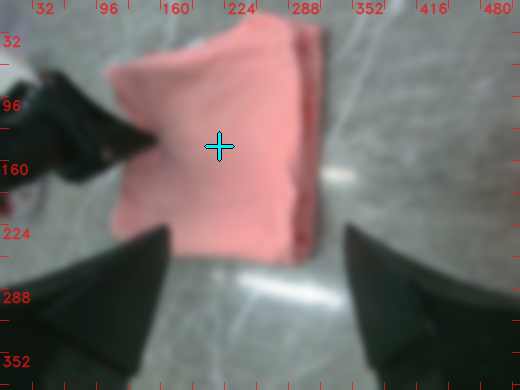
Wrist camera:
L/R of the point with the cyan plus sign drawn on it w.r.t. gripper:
Left.
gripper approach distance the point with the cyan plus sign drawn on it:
16.4 cm.
